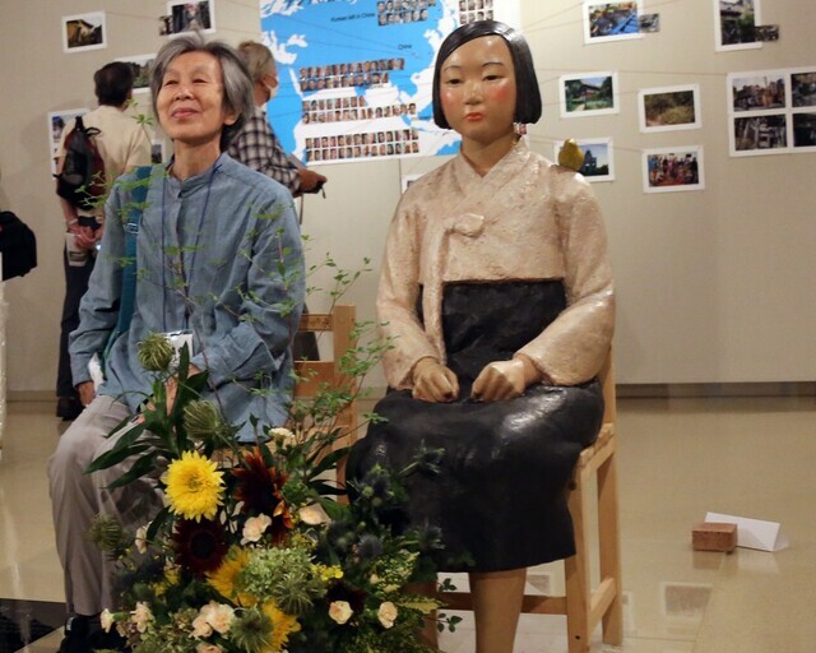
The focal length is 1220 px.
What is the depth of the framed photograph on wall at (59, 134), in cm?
694.1
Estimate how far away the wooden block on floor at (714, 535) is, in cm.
357.2
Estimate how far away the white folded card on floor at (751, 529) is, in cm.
357.4
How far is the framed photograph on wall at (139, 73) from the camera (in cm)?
666.4
